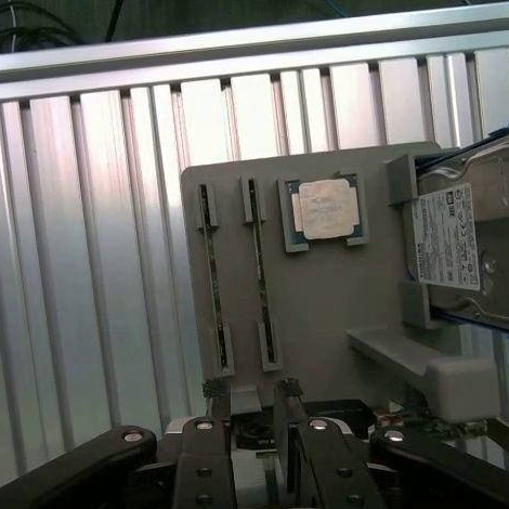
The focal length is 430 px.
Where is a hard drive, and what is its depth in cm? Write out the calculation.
Location: (481, 221)
Edge pixels: (489, 141), (489, 325)
Span in the image = 325 − 141 = 184 px
Actual span ≈ 10.1 cm
Depth = focal length × actual span / span in the image = 430 × 10.1 / 184 = 23.6 cm
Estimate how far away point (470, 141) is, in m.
0.343
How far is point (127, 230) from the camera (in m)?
0.338
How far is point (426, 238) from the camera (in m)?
0.295
